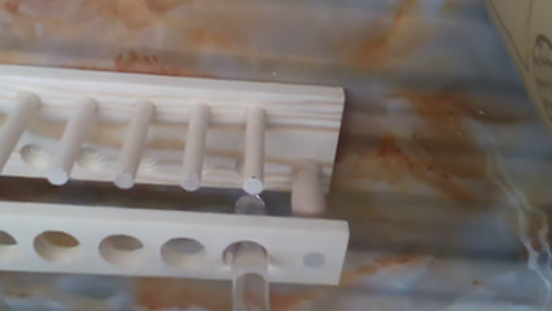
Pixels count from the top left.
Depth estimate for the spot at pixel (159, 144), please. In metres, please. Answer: Approx. 0.353 metres
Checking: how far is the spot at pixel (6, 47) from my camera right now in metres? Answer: Approx. 0.332 metres
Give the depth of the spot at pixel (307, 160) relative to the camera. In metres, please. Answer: Approx. 0.360 metres
